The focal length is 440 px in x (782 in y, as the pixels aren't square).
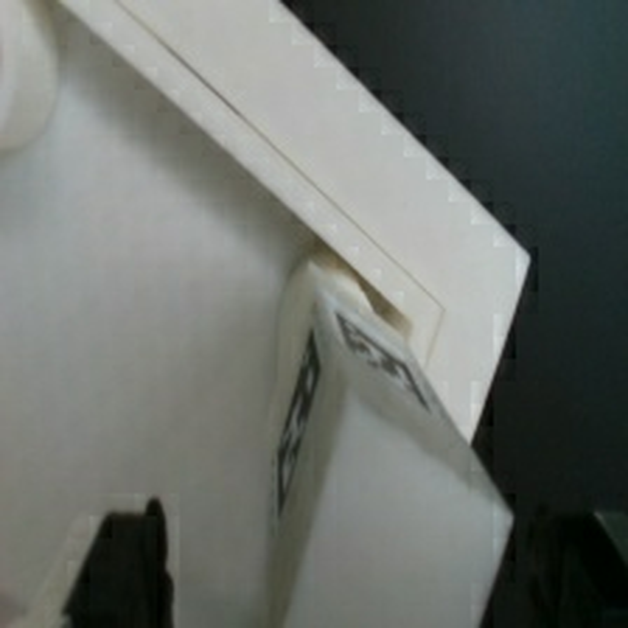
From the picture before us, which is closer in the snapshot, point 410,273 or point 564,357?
point 410,273

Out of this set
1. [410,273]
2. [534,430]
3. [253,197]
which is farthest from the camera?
[534,430]

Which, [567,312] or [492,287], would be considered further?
[567,312]

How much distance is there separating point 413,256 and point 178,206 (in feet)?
0.265

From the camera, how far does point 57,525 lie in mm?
164

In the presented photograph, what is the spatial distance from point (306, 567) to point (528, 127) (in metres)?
0.135

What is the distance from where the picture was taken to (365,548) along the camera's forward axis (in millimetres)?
72

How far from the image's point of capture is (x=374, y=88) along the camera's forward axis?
156 mm

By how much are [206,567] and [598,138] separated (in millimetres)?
174

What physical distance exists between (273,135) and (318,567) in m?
0.077

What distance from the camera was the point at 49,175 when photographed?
5.84 inches

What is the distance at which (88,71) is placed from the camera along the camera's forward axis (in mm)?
146

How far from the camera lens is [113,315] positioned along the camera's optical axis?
0.512 ft

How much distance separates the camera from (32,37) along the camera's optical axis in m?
0.131

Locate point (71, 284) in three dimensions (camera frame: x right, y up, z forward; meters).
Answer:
(-0.085, 0.005, 0.153)

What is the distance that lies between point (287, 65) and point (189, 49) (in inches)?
1.06

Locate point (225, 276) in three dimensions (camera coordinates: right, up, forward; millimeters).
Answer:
(-33, 7, 159)

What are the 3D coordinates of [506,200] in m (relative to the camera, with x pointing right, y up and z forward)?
(0.070, 0.023, 0.165)

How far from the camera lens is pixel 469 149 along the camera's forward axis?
0.161m

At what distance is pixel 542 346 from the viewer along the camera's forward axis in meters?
0.174

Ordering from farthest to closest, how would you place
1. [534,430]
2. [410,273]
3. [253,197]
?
1. [534,430]
2. [253,197]
3. [410,273]

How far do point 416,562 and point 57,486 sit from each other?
14.3 centimetres

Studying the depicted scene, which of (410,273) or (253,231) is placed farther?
(253,231)
